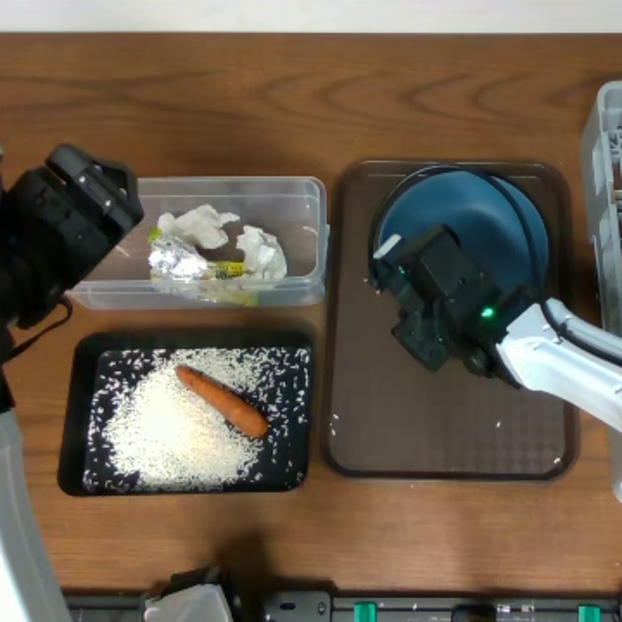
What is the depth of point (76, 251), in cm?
50.0
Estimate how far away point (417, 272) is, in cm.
71.3
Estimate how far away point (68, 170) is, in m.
0.50
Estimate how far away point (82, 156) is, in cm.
50.3
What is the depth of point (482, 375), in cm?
66.7
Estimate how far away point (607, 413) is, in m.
0.56
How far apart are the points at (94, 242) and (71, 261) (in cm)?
2.3
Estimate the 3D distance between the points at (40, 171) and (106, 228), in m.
0.05
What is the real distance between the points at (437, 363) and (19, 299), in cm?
45.5
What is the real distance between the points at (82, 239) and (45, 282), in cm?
3.6
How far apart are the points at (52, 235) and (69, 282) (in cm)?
3.5
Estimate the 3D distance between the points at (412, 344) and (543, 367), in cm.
24.2
